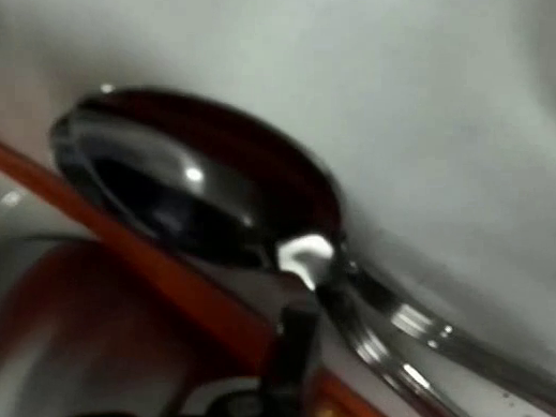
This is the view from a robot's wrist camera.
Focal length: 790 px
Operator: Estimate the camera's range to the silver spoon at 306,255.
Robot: About 15.6 cm.
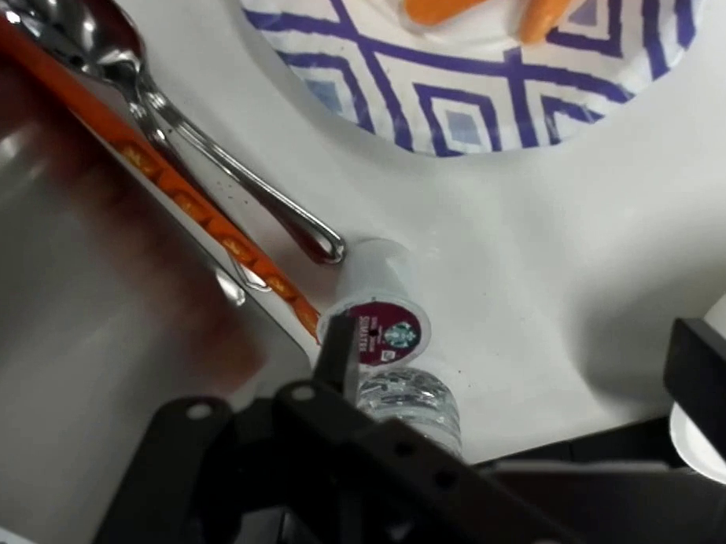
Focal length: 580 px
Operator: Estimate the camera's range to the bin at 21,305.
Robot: About 20.6 cm.
